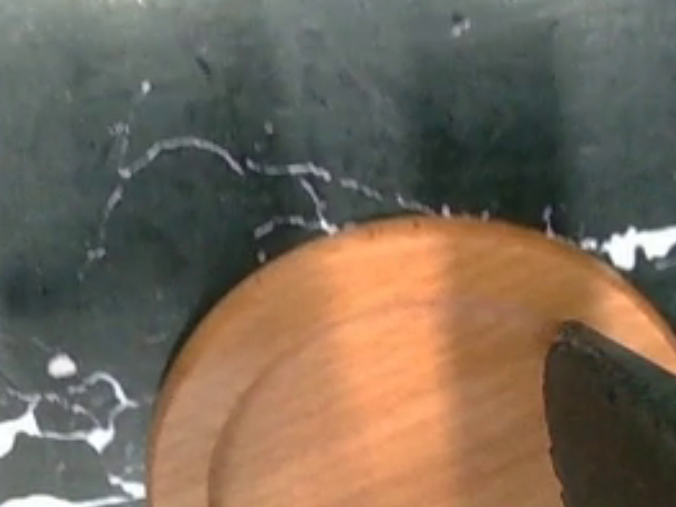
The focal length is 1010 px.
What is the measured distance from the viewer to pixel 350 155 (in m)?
0.15

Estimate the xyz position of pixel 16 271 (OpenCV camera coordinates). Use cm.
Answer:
(-5.0, 0.3, 15.3)

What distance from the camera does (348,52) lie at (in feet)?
0.47

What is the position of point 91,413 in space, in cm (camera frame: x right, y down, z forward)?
(-4.0, 2.6, 16.2)

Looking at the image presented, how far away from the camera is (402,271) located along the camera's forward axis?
0.15 m

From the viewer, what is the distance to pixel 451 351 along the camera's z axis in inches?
5.99

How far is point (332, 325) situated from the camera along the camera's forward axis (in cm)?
14.9

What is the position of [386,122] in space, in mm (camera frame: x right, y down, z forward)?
(7, -19, 148)

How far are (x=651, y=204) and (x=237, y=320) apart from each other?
6.4cm

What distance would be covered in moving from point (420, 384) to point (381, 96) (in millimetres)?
43

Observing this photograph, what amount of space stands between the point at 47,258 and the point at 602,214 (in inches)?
3.32

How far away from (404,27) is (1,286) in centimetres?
7.3

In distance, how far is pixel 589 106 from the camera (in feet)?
0.49

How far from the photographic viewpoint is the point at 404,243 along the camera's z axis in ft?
0.48

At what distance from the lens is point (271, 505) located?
158 mm

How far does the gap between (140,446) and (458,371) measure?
5.3cm

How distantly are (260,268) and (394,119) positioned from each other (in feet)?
0.10

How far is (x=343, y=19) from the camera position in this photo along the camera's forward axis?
0.466ft
